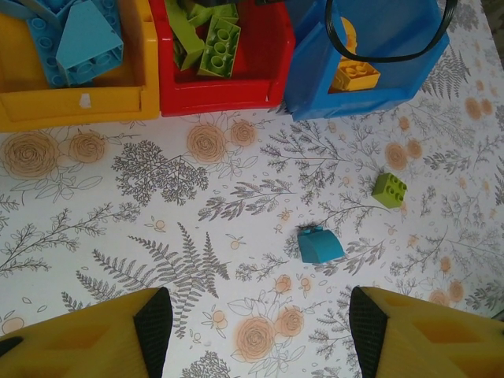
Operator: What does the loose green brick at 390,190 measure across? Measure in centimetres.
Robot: About 3.7 cm.
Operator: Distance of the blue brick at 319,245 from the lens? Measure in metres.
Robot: About 0.306 m from the camera.
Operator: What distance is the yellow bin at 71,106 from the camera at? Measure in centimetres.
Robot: Estimated at 22.7 cm.
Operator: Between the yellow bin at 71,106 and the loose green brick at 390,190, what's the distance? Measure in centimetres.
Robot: It comes to 33.9 cm.
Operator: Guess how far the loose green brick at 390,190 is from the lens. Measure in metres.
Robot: I'd estimate 0.369 m.
